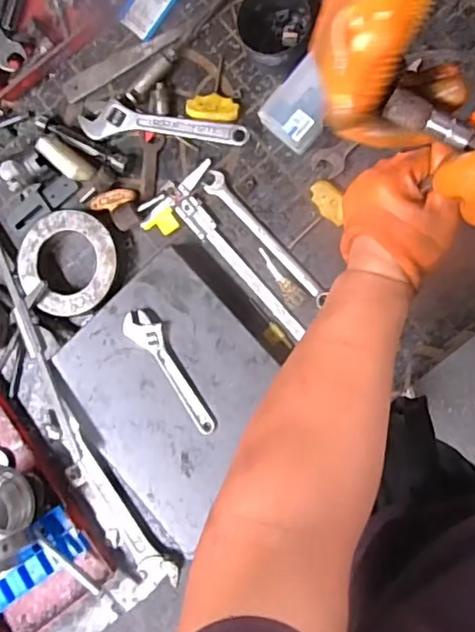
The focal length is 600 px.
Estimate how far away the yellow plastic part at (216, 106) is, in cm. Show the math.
Edge pixels: (185, 104), (240, 112)
Physical span across the line of sight ≈ 6.0 cm
Span in pixels = √((240 - 185)² + (112 - 104)²) = 56 px
Depth = focal length × physical span / span in pixels = 600 × 6.0 / 56 = 64.3 cm
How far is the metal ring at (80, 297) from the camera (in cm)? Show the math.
Edge pixels: (68, 209), (68, 319)
Physical span across the line of sight ≈ 12.1 cm
Span in pixels = 319 - 209 = 110 px
Depth = focal length × physical span / span in pixels = 600 × 12.1 / 110 = 66.0 cm
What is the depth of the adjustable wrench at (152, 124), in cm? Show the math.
Edge pixels: (78, 121), (246, 128)
Physical span across the line of sight ≈ 18.5 cm
Span in pixels = √((246 - 78)² + (128 - 121)²) = 168 px
Depth = focal length × physical span / span in pixels = 600 × 18.5 / 168 = 66.1 cm
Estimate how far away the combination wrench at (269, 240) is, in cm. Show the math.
Edge pixels: (205, 174), (325, 295)
Physical span across the line of sight ≈ 17.9 cm
Span in pixels = √((325 - 205)² + (295 - 174)²) = 170 px
Depth = focal length × physical span / span in pixels = 600 × 17.9 / 170 = 63.2 cm
